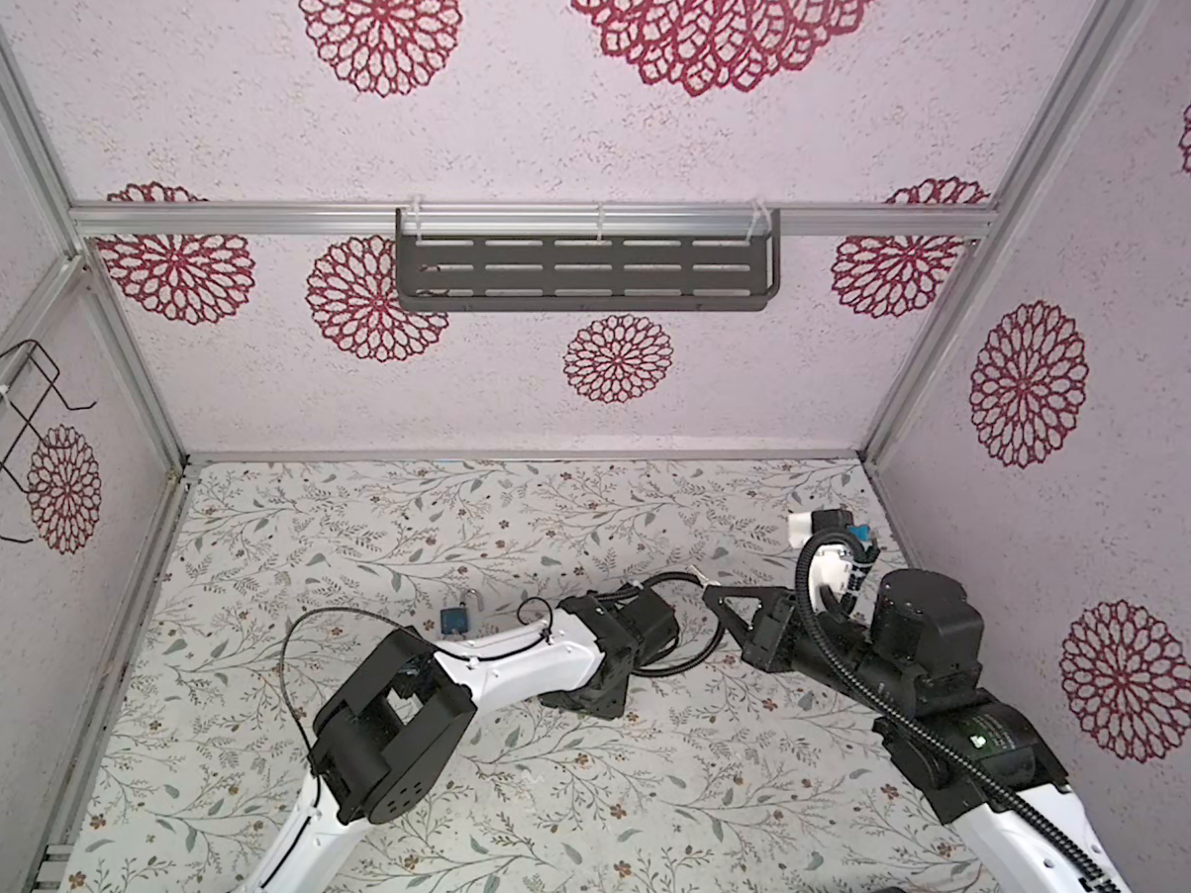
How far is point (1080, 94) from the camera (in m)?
0.824
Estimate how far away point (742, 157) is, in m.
0.904
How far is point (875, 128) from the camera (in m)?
0.884
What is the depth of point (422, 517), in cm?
116.0
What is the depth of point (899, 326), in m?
1.097
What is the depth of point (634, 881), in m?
0.817
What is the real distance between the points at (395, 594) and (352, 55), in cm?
66.6
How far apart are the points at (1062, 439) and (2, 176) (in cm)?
128.5
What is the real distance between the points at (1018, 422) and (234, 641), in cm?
108.0
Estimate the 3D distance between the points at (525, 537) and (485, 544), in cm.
6.4
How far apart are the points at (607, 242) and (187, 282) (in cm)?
58.2
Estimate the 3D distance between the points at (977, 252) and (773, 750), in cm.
70.6
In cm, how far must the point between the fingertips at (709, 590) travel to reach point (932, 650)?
21.9
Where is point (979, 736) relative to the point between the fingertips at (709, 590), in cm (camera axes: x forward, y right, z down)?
-20.7, 12.3, 8.1
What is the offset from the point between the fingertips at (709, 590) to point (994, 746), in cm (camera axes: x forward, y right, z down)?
-21.1, 13.1, 8.8
